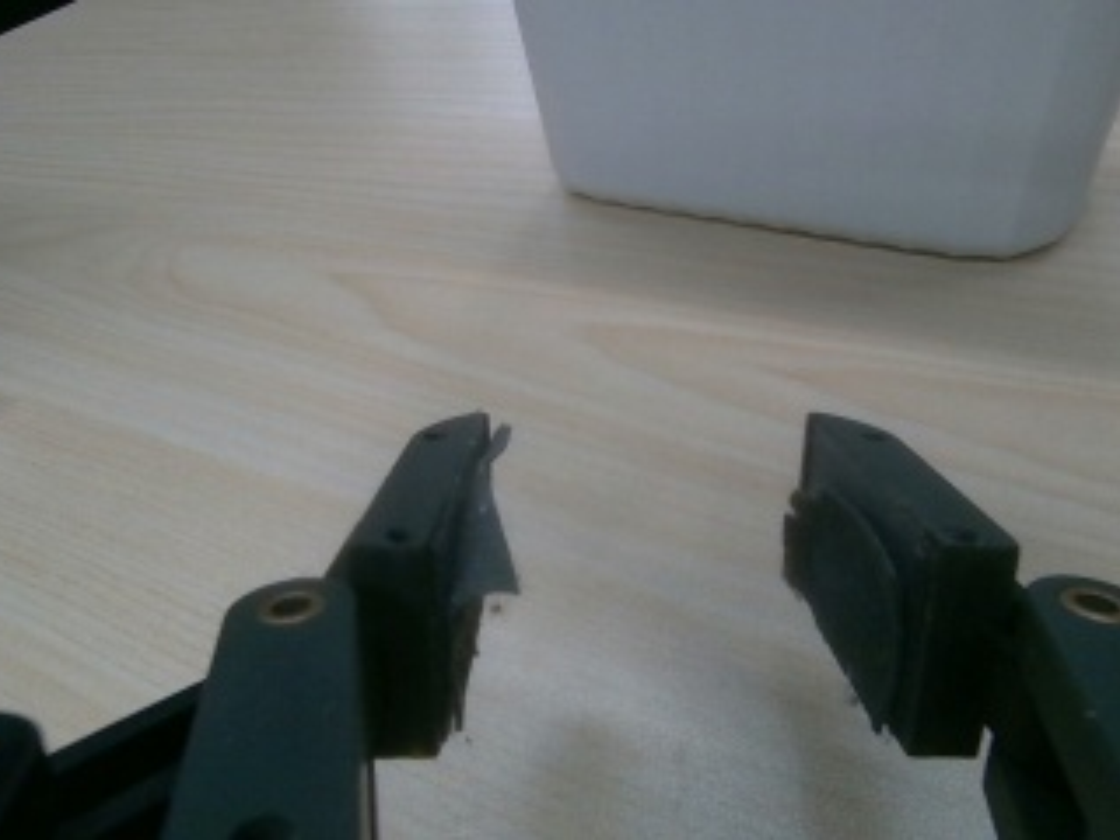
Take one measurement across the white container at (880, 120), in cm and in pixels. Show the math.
Physical size ≈ 13.6 cm
Edges: (547, 127), (1107, 127)
Size in pixels = 1107 - 547 = 560 px
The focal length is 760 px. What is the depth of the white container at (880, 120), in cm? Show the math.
Depth = focal length · physical size / size in pixels = 760 · 13.6 / 560 = 18.5 cm
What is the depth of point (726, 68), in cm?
17.7
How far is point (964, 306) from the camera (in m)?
0.173
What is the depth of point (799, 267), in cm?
19.4
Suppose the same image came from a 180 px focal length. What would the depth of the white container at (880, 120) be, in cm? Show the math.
Depth = focal length · physical size / size in pixels = 180 · 13.6 / 560 = 4.4 cm
